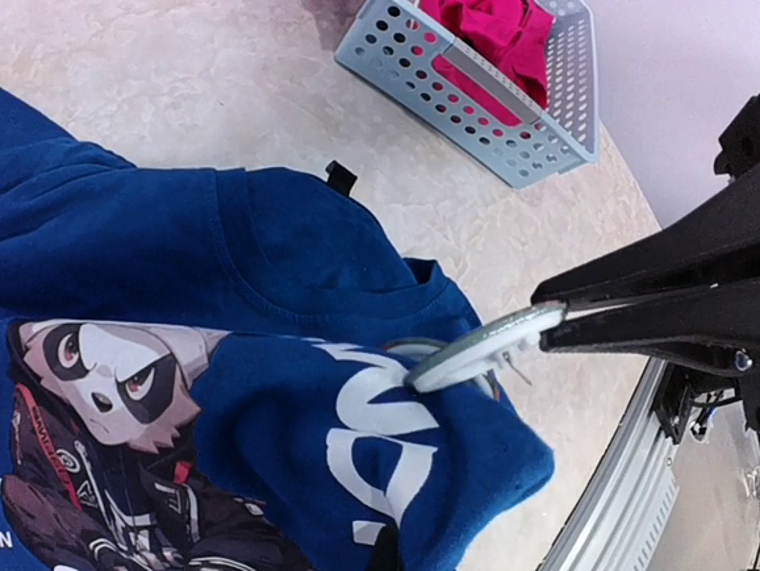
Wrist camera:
The fingertips would come level with the blue shirt near x=125, y=258 after a forward move of 11 cm.
To bring the jaws onto the blue shirt near x=125, y=258 vertically in the wrist view, the gripper should travel 3 cm up.
The left-right offset of the blue shirt near x=125, y=258 with respect to the end effector is 12 cm to the left.
